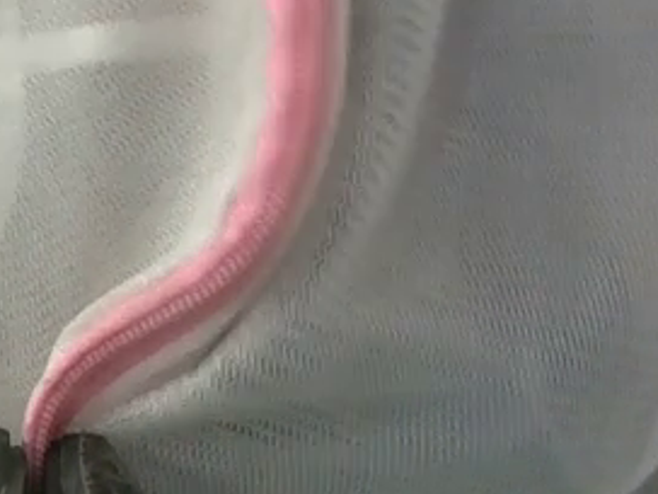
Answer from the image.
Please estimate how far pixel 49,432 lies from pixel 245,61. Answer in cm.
5.3 centimeters
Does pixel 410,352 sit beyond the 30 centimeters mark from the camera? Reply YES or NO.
NO
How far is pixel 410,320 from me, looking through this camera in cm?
14.3 centimeters
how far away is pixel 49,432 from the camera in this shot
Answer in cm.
13.1 centimeters
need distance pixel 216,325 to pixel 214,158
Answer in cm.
2.1 centimeters
